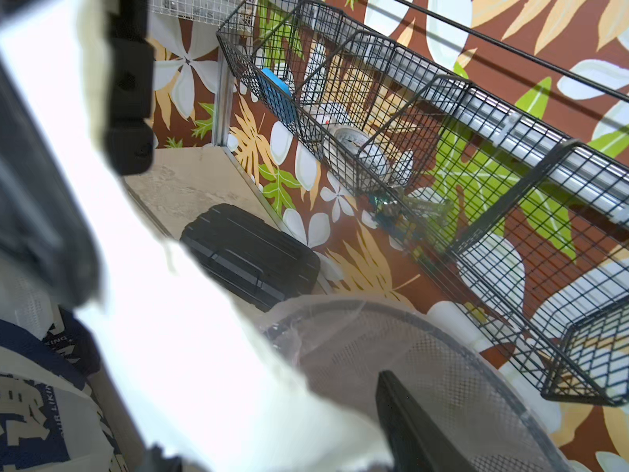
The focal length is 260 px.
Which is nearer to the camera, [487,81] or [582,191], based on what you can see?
[582,191]

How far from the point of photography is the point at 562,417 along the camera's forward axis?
330 mm

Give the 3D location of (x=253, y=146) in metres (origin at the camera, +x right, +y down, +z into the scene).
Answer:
(-0.170, -0.232, 0.727)

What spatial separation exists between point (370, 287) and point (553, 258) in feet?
0.894

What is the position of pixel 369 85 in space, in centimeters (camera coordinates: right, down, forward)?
(8.5, -22.0, 41.8)

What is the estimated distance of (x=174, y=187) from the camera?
0.612 meters

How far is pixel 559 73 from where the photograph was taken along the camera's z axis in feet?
0.864

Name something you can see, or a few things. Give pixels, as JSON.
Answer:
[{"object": "paper", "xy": [180, 326]}]

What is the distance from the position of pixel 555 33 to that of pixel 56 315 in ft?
1.800

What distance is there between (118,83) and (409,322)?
22.4cm

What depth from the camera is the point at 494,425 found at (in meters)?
0.202

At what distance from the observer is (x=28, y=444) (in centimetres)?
17.5

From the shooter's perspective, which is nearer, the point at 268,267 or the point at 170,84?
the point at 268,267

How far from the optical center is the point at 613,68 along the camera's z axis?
240 millimetres

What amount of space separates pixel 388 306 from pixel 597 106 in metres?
0.259

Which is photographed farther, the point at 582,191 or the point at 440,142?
the point at 440,142

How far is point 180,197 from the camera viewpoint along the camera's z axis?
23.51 inches

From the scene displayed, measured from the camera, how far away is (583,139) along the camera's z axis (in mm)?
263
